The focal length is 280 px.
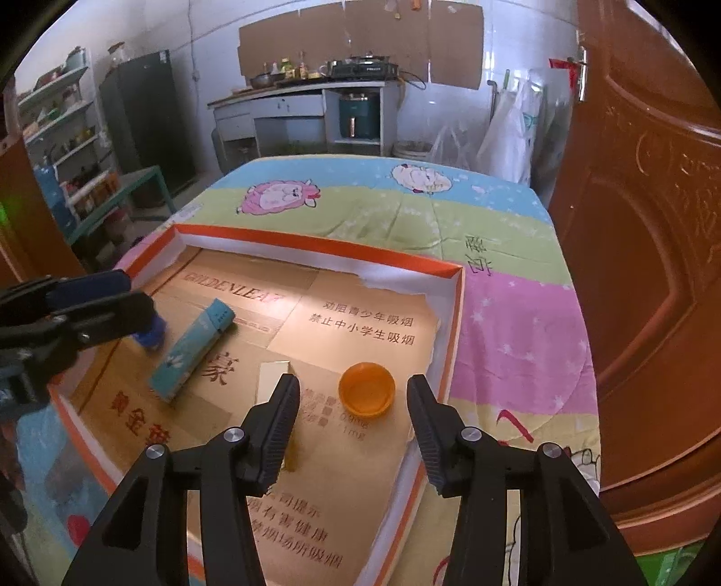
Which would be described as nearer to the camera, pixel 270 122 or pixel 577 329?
pixel 577 329

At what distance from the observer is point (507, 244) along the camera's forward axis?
256 millimetres

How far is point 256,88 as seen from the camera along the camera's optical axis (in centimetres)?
126.4

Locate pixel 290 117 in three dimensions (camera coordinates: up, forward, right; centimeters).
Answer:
(133.6, 157.9, -45.5)

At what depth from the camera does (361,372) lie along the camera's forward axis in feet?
0.490

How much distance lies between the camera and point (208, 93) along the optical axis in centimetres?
168.6

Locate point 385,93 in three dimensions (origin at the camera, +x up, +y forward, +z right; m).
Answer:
(1.125, 1.135, 0.161)

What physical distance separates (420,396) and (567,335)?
0.169 meters

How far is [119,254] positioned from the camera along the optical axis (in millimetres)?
1350

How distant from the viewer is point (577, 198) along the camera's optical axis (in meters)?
0.533

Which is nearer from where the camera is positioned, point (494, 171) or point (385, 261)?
point (385, 261)

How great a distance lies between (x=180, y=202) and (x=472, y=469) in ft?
8.501

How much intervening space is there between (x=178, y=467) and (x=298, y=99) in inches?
66.84

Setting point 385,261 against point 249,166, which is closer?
point 385,261

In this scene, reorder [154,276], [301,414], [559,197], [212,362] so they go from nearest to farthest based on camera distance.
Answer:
[301,414] < [212,362] < [154,276] < [559,197]

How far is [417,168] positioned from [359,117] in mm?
1280

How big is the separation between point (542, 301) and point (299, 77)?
7.015ft

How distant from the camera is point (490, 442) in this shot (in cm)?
7.0

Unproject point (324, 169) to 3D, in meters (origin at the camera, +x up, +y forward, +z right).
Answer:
(0.218, 0.397, -0.048)

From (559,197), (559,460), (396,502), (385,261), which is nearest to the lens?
(559,460)

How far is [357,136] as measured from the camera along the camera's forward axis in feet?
4.632

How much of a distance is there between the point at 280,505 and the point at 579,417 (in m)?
0.196

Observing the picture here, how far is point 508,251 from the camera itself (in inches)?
9.76
